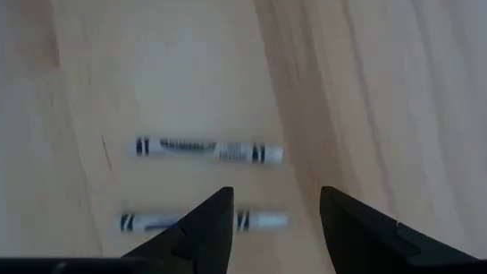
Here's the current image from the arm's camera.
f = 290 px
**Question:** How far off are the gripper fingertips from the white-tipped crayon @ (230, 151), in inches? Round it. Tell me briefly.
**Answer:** Distance from the claw tips to the white-tipped crayon @ (230, 151) is estimated at 2 inches.

